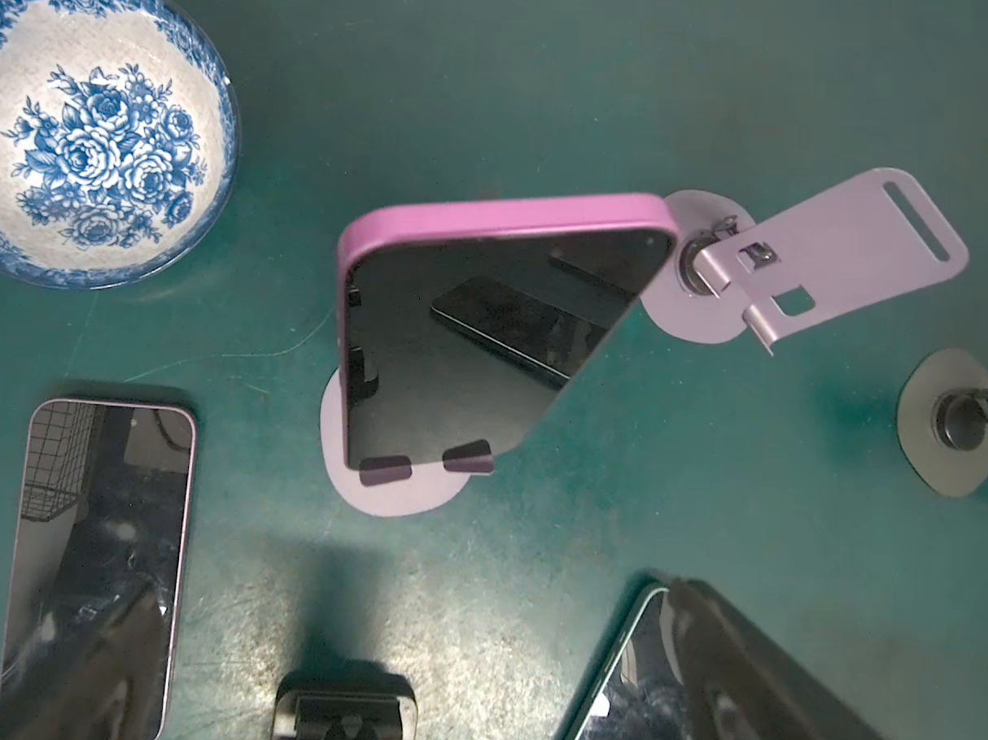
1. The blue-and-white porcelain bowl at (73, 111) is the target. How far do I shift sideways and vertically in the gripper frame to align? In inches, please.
The sideways and vertical offset from the gripper's axis to the blue-and-white porcelain bowl at (73, 111) is 6.1 in left and 2.0 in up.
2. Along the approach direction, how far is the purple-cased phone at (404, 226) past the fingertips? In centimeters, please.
Close to 3.2 cm.
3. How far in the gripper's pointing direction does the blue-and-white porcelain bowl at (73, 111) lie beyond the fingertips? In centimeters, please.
The blue-and-white porcelain bowl at (73, 111): 19.9 cm.
